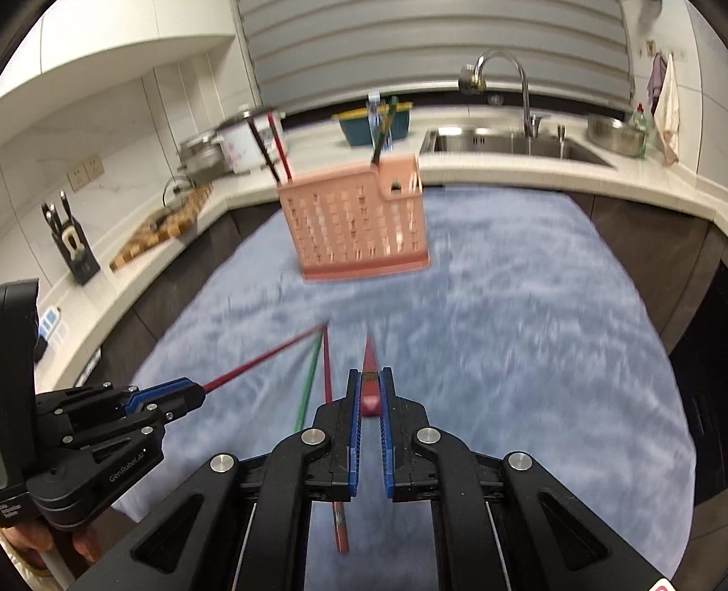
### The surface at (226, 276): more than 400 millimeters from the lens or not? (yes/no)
Yes.

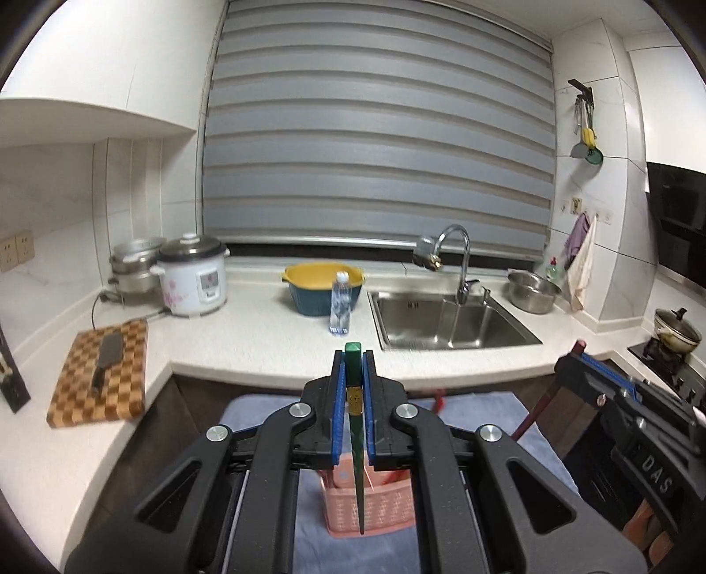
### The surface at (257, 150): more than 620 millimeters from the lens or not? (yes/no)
Yes.

